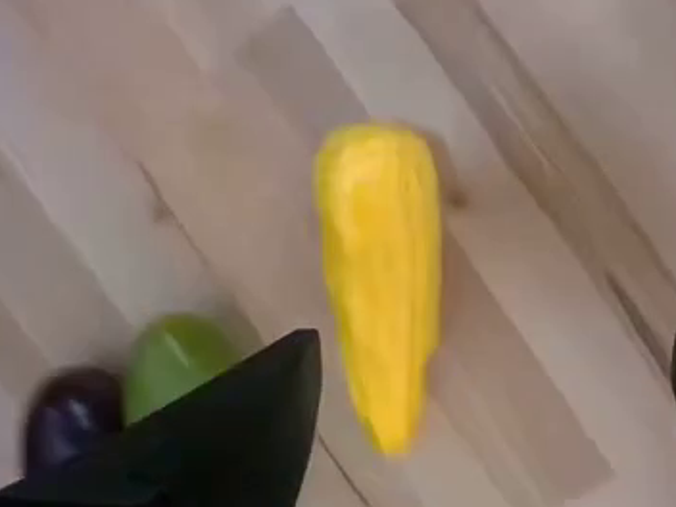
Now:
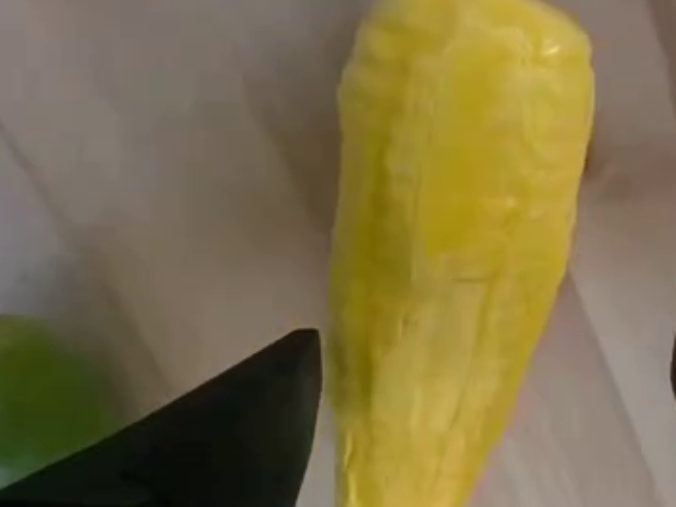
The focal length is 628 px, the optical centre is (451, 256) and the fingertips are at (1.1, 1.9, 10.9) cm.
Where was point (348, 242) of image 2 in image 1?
[328, 268]
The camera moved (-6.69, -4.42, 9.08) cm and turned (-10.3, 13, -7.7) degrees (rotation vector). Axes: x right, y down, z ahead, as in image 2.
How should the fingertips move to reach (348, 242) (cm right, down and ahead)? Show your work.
Same point in image 1: (328, 268)
Lens distortion: small
With the camera's turn undone = (328, 268) rotated by (10.3, -13, 7.7) degrees = (174, 122)
Shift in x = 174 - 348 = -174 px
Pixels from centre = 174 - 451 = -277 px
Depth = (focal length · move right - pixels from centre · move ahead) / shift = (628 · (-6.69) - (-277) · 9.08) / (-174) = (-4201.32 - (-2515.16)) / (-174) = -1686.16 / (-174) = 9.7 cm
Right of the camera = (x - centre x) · depth / focal length = (348 - 451) · 9.7 / 628 = -1.6 cm
Down from the camera = (y - centre y) · depth / focal length = (242 - 256) · 9.7 / 628 = -0.2 cm
From the fingertips = (right, down, depth) - fingertips = (-1.6, -0.2, 9.7) - (1.1, 1.9, 10.9) = (-2.7, -2.1, -1.2) cm
Between the fingers? no
